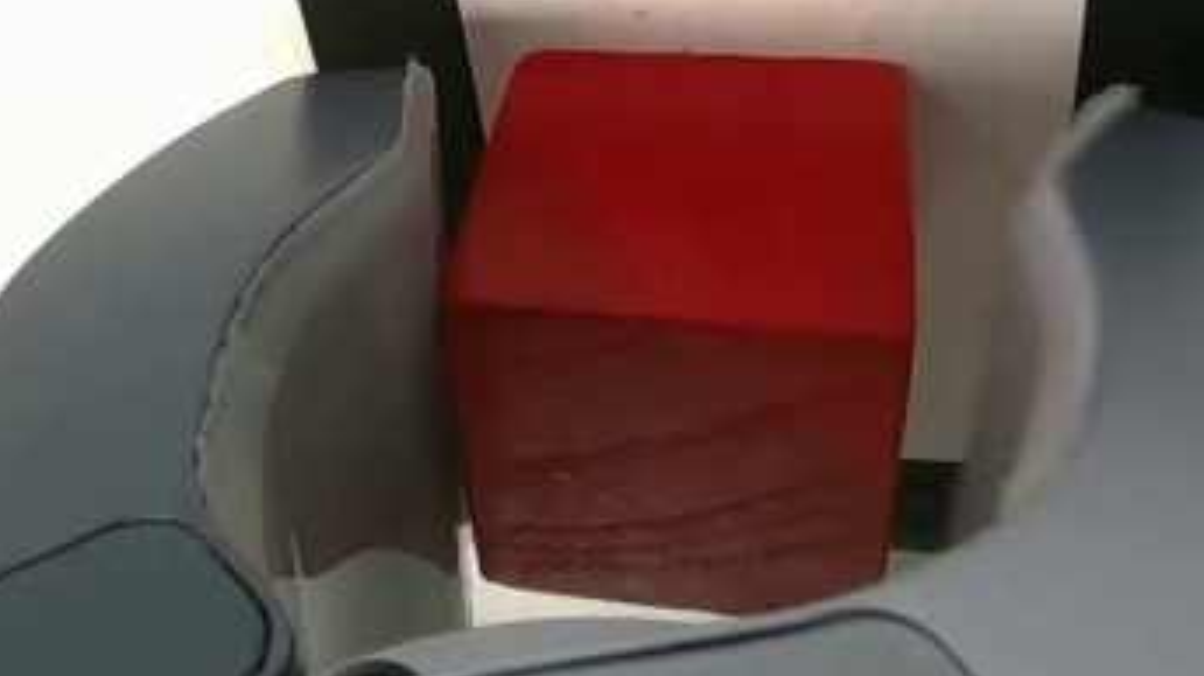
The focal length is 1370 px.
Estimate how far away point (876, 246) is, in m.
0.117
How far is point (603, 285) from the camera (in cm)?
11.8
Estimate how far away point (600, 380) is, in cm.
11.9
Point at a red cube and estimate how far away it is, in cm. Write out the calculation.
Pixel: (684, 250)
Edges: (445, 327), (910, 338)
Span in the image = √((910 - 445)² + (338 - 327)²) = 465 px
True span ≈ 3.9 cm
Distance from the camera = focal length × true span / span in the image = 1370 × 3.9 / 465 = 11.5 cm
